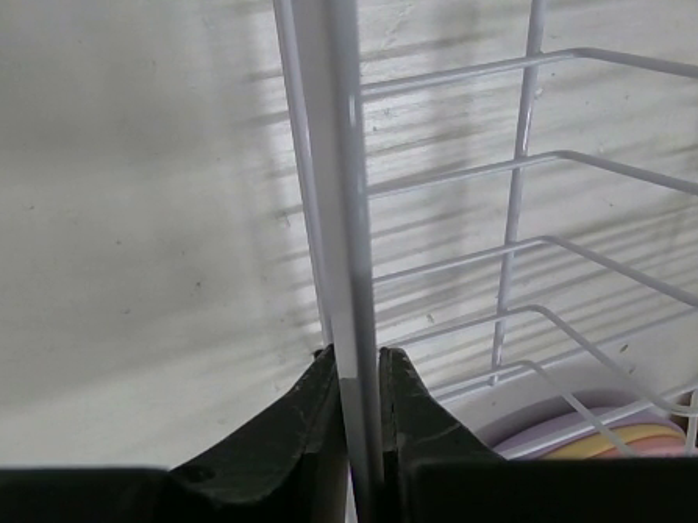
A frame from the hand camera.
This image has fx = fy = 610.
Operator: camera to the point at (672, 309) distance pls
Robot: About 0.306 m from the camera.
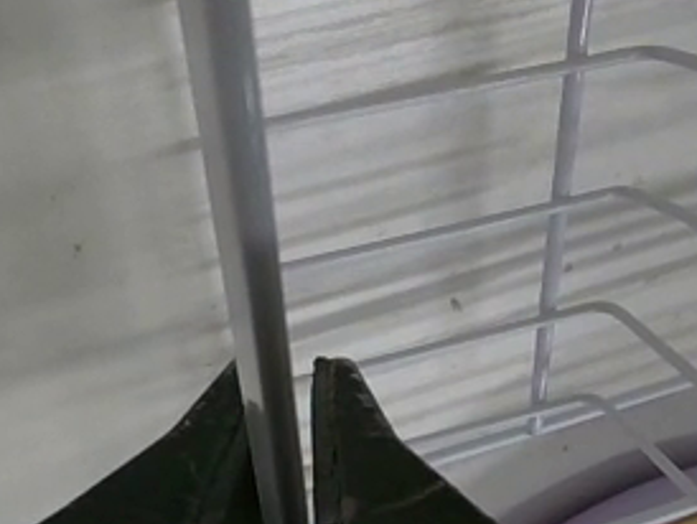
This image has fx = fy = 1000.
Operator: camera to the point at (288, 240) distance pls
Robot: About 0.214 m from the camera.
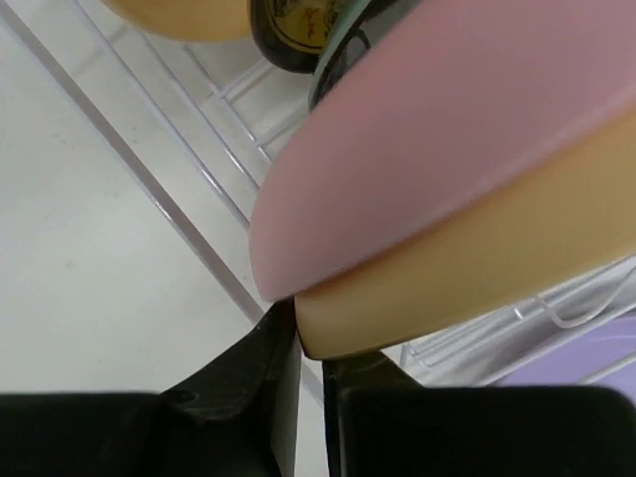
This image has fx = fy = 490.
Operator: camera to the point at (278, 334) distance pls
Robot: About 0.108 m from the camera.
